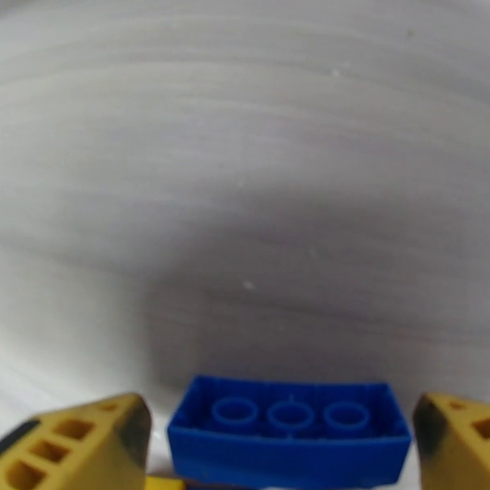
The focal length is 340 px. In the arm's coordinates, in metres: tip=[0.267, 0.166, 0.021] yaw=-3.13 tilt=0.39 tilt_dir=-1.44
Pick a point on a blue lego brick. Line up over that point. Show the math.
Blue lego brick: at (289, 433)
Spot straight below the gripper: (293, 416)
Offset right in the picture ~ -0.001 m
Offset up in the picture ~ 0.005 m (measured in the arm's xy plane; from this camera angle, the point appears below the landing spot)
Picture right, in the arm's axes = (cos(yaw), sin(yaw)) = (cos(-3.13), sin(-3.13)) = (-1.000, -0.012)
Picture up, in the arm's axes = (-sin(yaw), cos(yaw)) = (0.012, -1.000)
Move = offset right * picture right + offset up * picture up = -0.001 * (-1.000, -0.012) + 0.005 * (0.012, -1.000) = (0.001, -0.005) m
Target = tip + move = (0.267, 0.166) + (0.001, -0.005) = (0.268, 0.161) m
Distance to move = sqrt(0.001**2 + (-0.005)**2) = 0.005 m
Lined up already (within 0.02 m)? 0.005 < 0.02, so yes
